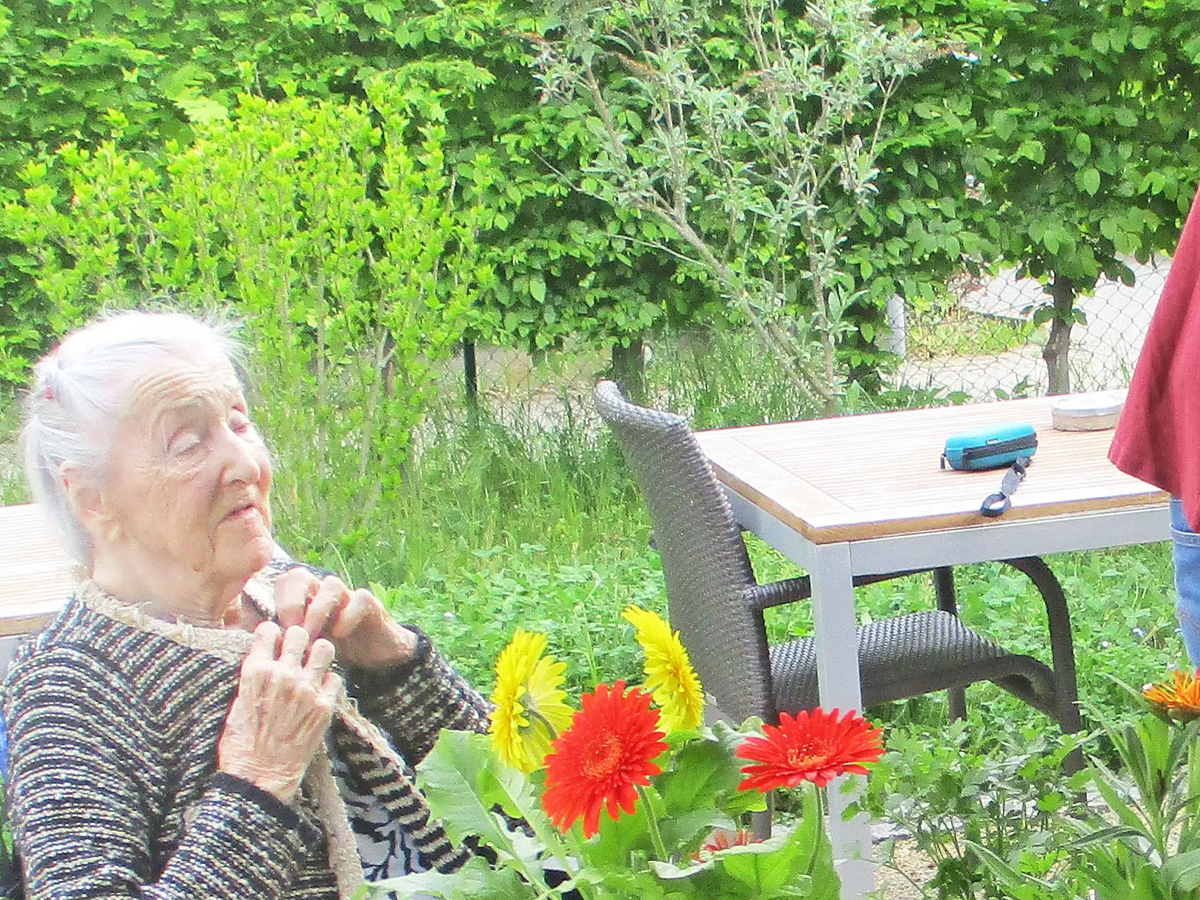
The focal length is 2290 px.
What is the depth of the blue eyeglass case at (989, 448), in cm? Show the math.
Opposite edges: (941, 454), (1038, 442)
True size ≈ 17.0 cm
Size in the image = √((1038 − 941)² + (454 − 442)²) = 98 px
Distance from the camera = focal length × true size / size in the image = 2290 × 17.0 / 98 = 397.2 cm
